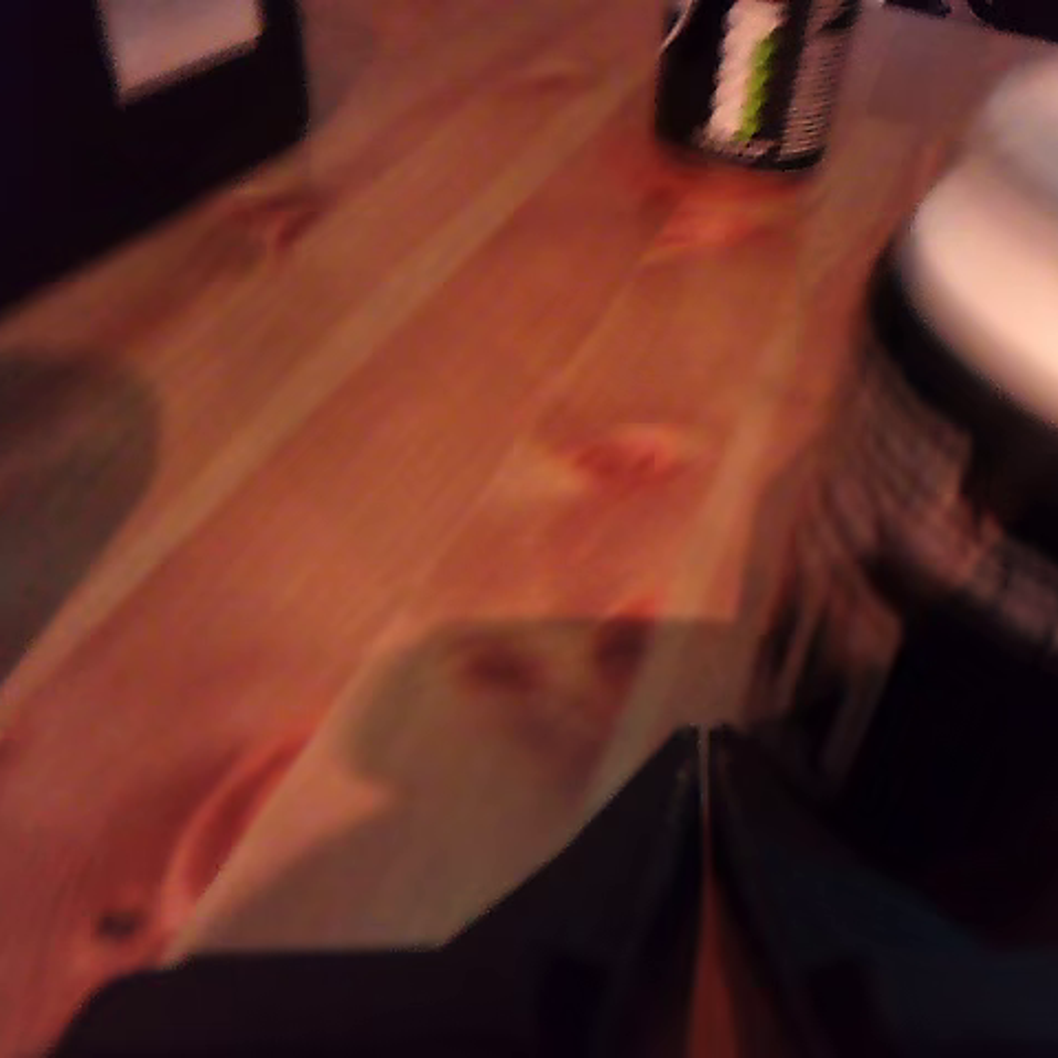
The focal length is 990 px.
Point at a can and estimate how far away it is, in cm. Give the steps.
Pixel: (750, 67)
Edge pixels: (659, 64), (838, 88)
Span in pixels = √((838 - 659)² + (88 - 64)²) = 181 px
Actual span ≈ 6.2 cm
Distance from the camera = focal length · actual span / span in pixels = 990 · 6.2 / 181 = 33.9 cm
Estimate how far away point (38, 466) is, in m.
0.204
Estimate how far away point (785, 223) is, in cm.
34.2
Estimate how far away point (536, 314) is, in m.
0.275
